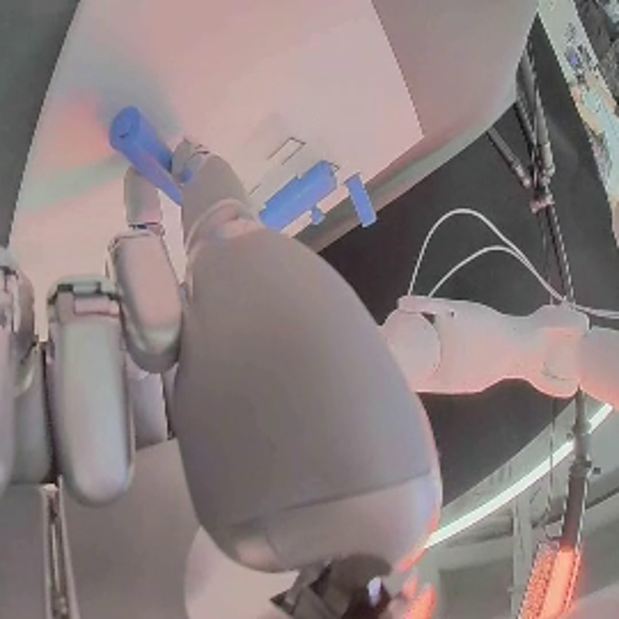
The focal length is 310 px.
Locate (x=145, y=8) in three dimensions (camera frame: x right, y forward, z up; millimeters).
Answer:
(-40, 57, 65)

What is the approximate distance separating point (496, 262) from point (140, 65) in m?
0.84

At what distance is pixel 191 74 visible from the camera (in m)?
0.09

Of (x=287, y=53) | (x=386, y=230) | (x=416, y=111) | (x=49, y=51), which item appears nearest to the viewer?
(x=49, y=51)

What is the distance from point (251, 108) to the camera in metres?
0.13

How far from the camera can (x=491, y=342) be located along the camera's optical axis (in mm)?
434

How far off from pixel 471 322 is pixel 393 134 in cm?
26.3

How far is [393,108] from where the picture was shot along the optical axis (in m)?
0.23

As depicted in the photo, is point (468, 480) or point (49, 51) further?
point (468, 480)

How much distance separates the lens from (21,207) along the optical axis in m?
0.09

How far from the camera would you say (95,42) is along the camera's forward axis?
56 millimetres

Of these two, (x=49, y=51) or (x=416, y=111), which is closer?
(x=49, y=51)

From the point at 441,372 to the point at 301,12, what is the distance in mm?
418

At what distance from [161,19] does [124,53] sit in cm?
1.4

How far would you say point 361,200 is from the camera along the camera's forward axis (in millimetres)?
299

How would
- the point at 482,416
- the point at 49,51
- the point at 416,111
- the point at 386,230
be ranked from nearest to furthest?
1. the point at 49,51
2. the point at 416,111
3. the point at 386,230
4. the point at 482,416

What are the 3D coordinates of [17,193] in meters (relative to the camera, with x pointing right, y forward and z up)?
(-0.116, 0.082, 0.035)

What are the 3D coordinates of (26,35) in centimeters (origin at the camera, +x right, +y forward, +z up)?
(-6.9, 4.2, 5.6)

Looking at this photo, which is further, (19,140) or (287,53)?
(287,53)

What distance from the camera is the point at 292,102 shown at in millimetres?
142

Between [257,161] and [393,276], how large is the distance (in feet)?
2.30

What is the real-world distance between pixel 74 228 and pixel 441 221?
784 mm

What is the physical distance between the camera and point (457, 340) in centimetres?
42.9
